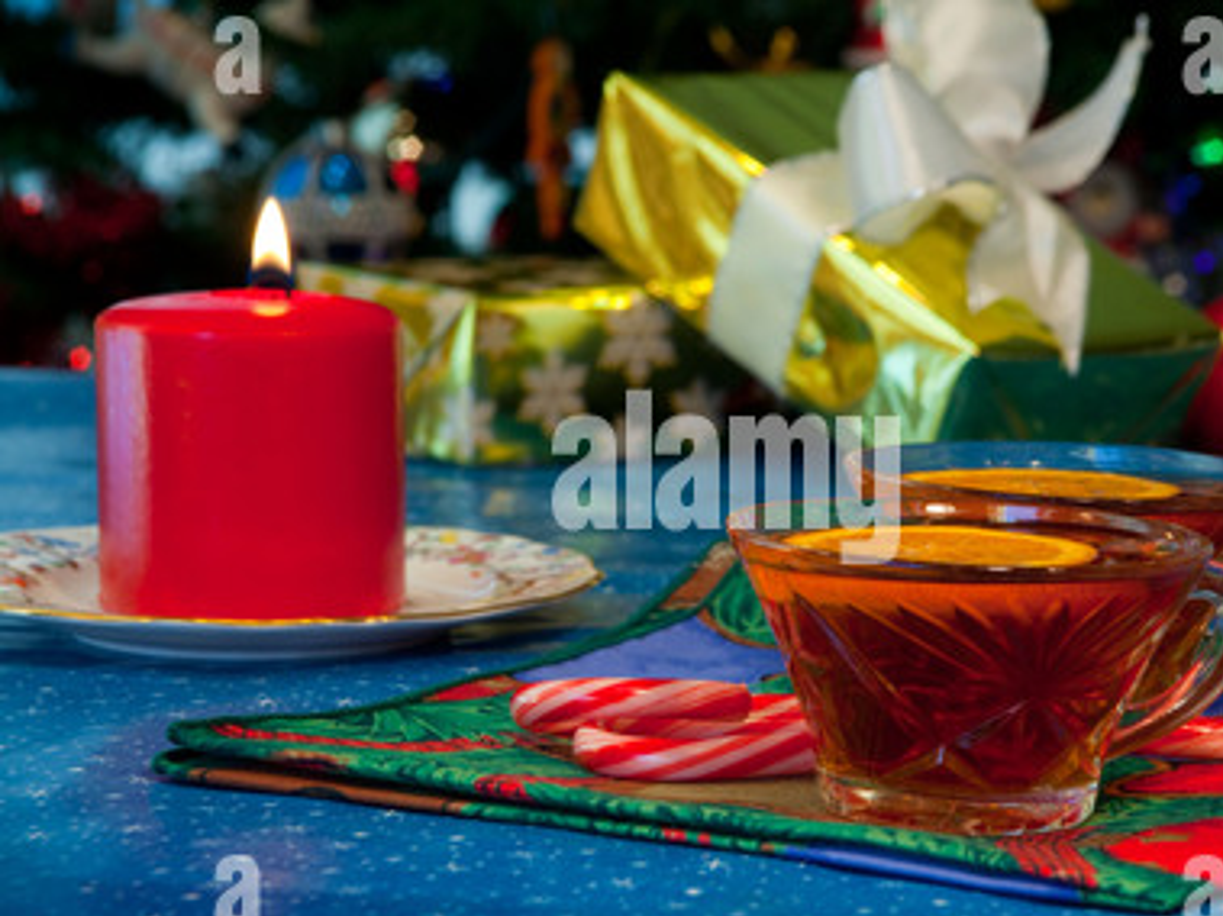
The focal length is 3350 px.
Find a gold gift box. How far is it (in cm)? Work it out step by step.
Location: (879, 291)
Edge pixels: (601, 143), (1176, 427)
Size in the image = √((1176 - 601)² + (427 - 143)²) = 641 px
True size ≈ 21.2 cm
Distance from the camera = focal length × true size / size in the image = 3350 × 21.2 / 641 = 110.8 cm
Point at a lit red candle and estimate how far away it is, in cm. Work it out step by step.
Location: (250, 449)
Edge pixels: (253, 617), (269, 201)
Size in the image = √((269 - 253)² + (617 - 201)²) = 416 px
True size ≈ 9.6 cm
Distance from the camera = focal length × true size / size in the image = 3350 × 9.6 / 416 = 77.3 cm
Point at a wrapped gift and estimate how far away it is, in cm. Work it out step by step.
Location: (537, 353)
Edge pixels: (298, 282), (759, 388)
Size in the image = √((759 - 298)² + (388 - 282)²) = 473 px
True size ≈ 16.5 cm
Distance from the camera = focal length × true size / size in the image = 3350 × 16.5 / 473 = 116.9 cm
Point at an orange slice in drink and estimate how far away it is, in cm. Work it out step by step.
Location: (947, 546)
Edge pixels: (788, 540), (1095, 553)
Size in the image = √((1095 - 788)² + (553 - 540)²) = 307 px
True size ≈ 5.7 cm
Distance from the camera = focal length × true size / size in the image = 3350 × 5.7 / 307 = 62.2 cm
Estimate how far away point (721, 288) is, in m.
1.15
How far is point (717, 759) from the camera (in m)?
0.63
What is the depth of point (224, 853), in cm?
60.3
